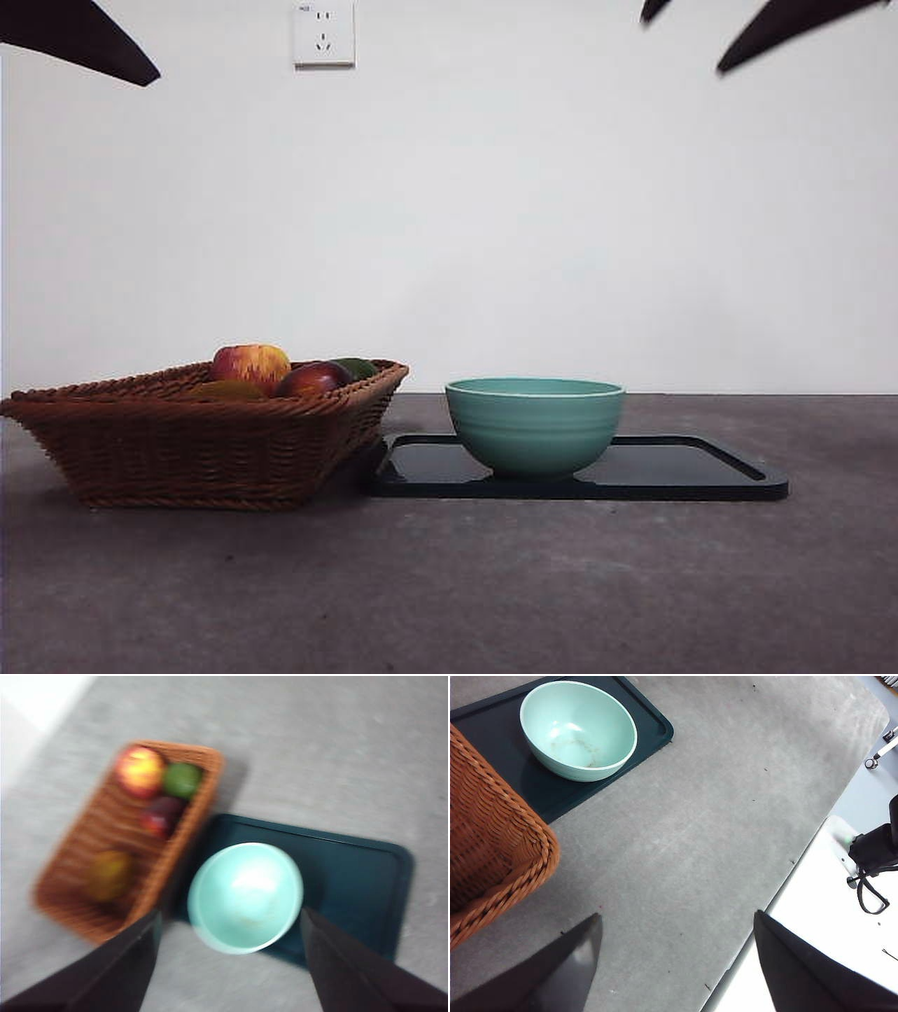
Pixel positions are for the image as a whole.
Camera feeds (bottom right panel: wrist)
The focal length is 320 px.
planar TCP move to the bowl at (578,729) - Left: 12.6 centimetres; up: 6.6 centimetres.
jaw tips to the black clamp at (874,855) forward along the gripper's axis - 32.9 centimetres.
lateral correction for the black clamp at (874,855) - Right.
